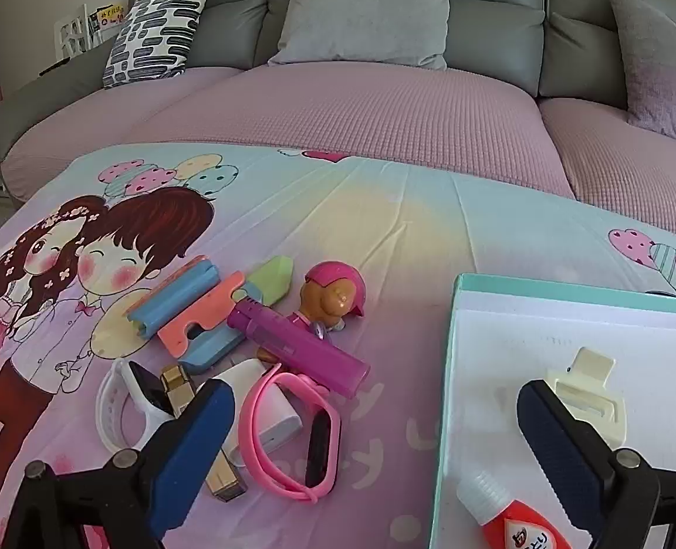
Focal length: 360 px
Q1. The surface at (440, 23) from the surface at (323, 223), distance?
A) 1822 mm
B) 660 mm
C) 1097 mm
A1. B

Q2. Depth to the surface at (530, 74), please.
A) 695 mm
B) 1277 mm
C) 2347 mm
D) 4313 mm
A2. A

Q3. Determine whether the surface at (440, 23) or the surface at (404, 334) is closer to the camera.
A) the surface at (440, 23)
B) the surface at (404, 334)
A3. B

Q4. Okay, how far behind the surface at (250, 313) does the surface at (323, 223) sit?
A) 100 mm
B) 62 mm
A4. A

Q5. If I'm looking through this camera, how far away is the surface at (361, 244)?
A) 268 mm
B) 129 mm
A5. A

